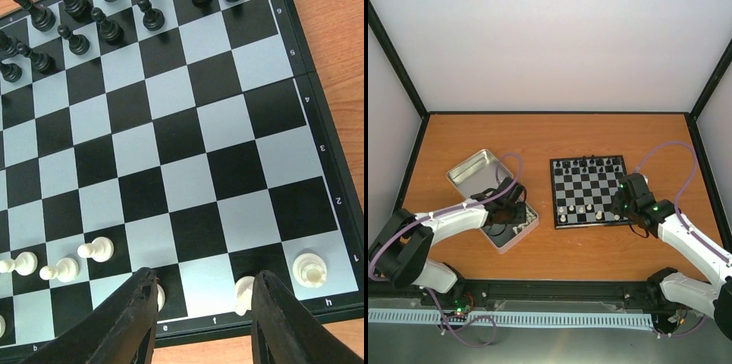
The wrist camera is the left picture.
Input: Is the white pawns at (64,269) sitting left or right of the fingertips?
Output: left
Input: Estimate how much forward motion is left before the fingertips come level with the white pawns at (64,269).
Output: approximately 7.1 cm
